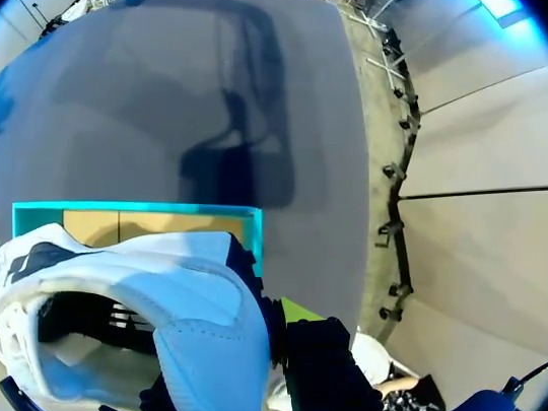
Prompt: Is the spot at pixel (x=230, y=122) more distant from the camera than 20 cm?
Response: yes

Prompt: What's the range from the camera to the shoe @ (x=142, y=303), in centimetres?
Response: roughly 5.6 cm

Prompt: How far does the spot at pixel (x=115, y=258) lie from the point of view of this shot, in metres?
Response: roughly 0.072 m

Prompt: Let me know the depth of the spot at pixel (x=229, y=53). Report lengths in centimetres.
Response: roughly 34.8 cm

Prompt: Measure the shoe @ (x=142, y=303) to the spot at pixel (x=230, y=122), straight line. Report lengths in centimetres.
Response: roughly 33.7 cm

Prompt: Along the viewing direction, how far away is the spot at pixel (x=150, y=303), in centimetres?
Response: roughly 5.7 cm

